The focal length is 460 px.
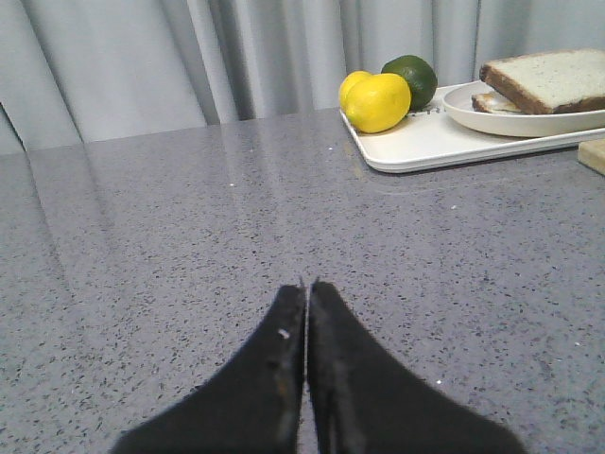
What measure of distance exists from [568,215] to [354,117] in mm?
254

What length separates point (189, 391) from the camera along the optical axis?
8.34 inches

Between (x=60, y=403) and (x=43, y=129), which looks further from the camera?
(x=43, y=129)

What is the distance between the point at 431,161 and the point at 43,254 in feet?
1.075

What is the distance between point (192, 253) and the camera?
33.4cm

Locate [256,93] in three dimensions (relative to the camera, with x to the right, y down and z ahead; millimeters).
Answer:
(-70, -170, 697)

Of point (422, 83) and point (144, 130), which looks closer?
point (422, 83)

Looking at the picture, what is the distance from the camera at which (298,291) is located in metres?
0.116

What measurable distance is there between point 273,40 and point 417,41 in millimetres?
205

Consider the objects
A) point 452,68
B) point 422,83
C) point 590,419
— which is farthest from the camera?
point 452,68

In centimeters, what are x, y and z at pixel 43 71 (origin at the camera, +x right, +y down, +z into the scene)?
(-35.6, -18.5, 64.3)

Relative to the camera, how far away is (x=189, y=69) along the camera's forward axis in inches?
26.68

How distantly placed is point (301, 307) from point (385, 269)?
0.179 metres

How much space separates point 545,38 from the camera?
2.370 ft

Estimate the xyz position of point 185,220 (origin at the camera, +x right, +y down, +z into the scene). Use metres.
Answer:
(-0.099, 0.012, 0.390)

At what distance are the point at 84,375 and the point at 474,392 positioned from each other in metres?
0.184

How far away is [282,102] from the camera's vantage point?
0.713 metres

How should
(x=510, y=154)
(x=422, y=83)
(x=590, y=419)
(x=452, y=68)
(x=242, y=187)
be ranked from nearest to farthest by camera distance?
(x=590, y=419), (x=510, y=154), (x=242, y=187), (x=422, y=83), (x=452, y=68)

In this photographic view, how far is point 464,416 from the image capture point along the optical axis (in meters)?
0.064

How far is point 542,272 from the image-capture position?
254 millimetres

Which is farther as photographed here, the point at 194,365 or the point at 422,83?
the point at 422,83

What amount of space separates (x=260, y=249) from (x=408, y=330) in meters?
0.130

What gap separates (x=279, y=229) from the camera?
0.348 m
